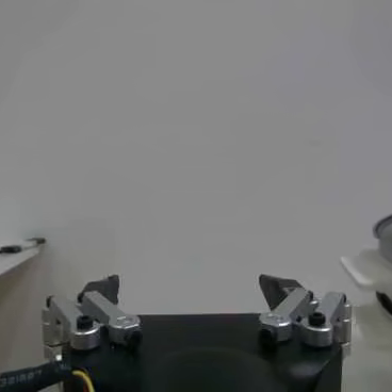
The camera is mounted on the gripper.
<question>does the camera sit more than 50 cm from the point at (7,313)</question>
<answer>Yes.</answer>
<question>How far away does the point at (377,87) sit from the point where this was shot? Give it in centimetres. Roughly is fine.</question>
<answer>Approx. 62 cm.</answer>
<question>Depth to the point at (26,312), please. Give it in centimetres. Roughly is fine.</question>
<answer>Approx. 69 cm.</answer>
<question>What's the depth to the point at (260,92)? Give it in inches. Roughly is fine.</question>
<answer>Approx. 25 in.</answer>
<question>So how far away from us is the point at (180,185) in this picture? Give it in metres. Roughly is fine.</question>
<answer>Approx. 0.65 m.</answer>
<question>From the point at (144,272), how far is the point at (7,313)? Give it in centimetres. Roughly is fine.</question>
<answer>Approx. 30 cm.</answer>
